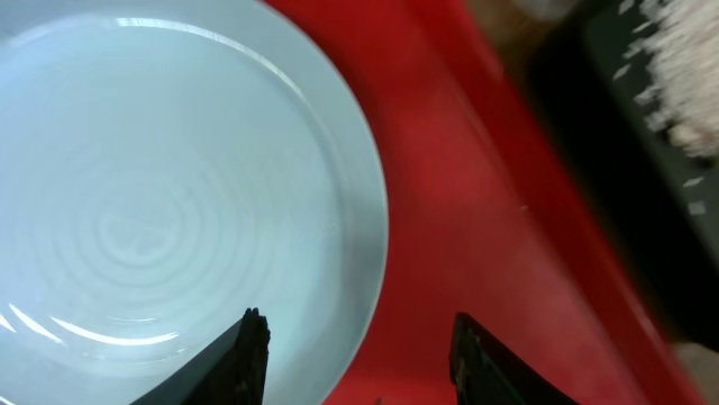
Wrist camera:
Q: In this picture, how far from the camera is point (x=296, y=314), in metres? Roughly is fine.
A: 0.14 metres
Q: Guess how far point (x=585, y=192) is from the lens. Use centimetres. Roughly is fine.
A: 17 centimetres
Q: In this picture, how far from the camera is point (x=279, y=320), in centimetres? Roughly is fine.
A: 14 centimetres
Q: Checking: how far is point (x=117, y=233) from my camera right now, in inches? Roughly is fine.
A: 5 inches
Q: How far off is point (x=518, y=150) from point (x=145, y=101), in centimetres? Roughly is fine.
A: 15 centimetres
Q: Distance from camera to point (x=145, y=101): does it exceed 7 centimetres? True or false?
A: True
